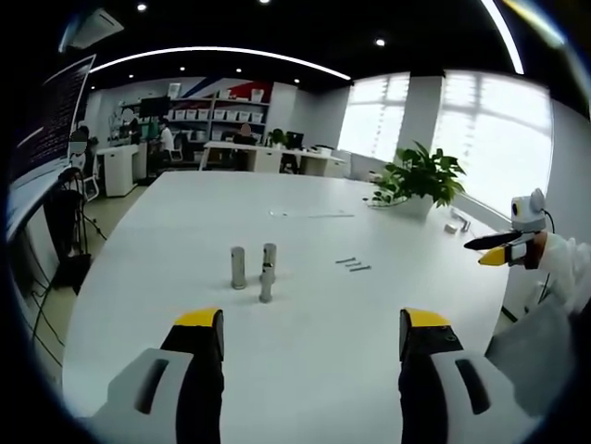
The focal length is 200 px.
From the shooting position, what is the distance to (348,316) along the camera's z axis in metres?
0.260

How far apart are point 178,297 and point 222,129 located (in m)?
5.256

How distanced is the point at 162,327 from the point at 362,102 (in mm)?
4593

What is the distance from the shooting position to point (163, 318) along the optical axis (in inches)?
7.67

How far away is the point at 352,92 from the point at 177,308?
5041mm

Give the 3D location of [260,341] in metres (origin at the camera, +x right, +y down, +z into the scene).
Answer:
(-0.044, 0.144, 0.205)

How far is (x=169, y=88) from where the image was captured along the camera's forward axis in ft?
11.306

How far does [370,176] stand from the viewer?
5.578 feet

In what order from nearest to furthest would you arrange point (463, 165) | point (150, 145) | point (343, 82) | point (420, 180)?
point (420, 180), point (463, 165), point (150, 145), point (343, 82)

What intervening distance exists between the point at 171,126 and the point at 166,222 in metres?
5.209

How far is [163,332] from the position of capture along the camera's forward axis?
0.578ft

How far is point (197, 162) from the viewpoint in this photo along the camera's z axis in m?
4.093

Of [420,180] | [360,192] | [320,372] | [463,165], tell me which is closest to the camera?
[320,372]

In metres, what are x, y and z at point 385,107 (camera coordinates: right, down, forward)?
(1.648, -2.157, 2.957)

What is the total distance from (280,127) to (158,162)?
3.332 metres

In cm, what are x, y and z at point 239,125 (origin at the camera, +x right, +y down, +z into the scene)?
(-151.4, -254.4, 462.9)

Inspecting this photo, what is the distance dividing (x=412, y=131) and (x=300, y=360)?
10.552 ft

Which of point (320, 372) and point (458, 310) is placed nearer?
point (320, 372)

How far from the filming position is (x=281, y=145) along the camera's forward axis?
3390mm

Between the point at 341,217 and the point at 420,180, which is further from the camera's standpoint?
the point at 420,180

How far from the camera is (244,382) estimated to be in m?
0.150

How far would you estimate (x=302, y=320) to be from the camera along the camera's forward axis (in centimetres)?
24.6

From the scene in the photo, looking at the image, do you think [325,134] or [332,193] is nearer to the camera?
[332,193]
